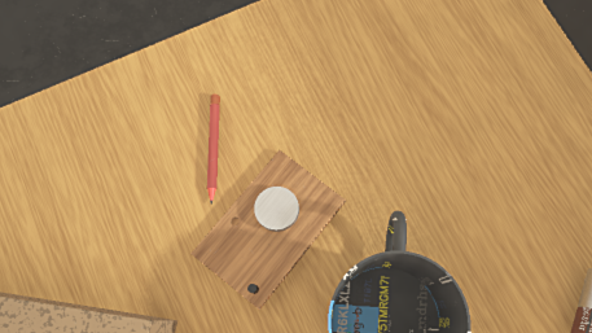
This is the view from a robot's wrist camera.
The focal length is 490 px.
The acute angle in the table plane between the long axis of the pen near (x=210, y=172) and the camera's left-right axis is 90 degrees.
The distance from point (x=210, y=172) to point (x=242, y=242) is 71 millimeters.
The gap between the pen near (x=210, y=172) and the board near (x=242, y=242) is 16 millimeters.
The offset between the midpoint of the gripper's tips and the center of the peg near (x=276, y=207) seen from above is 134 millimeters.
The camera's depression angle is 72 degrees.
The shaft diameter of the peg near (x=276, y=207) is 38 millimeters.
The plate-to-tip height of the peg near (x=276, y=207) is 10 millimeters.
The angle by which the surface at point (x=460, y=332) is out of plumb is 1 degree.
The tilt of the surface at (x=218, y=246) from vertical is 90 degrees.
